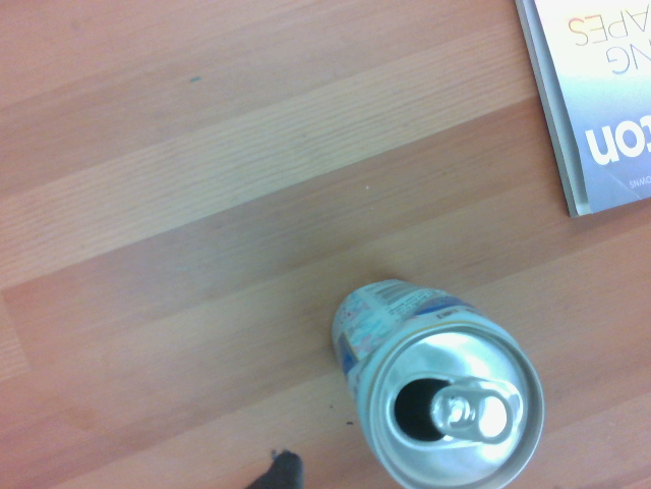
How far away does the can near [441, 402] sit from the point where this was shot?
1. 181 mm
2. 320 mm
1.
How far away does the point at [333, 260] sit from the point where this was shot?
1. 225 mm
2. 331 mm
2.
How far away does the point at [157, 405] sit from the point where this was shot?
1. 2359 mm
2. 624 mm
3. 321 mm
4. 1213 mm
3.
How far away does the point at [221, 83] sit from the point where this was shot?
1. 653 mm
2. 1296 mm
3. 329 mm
3.
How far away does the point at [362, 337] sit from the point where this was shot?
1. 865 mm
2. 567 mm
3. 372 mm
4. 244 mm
4.
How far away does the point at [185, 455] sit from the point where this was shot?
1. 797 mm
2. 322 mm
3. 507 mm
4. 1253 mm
2.
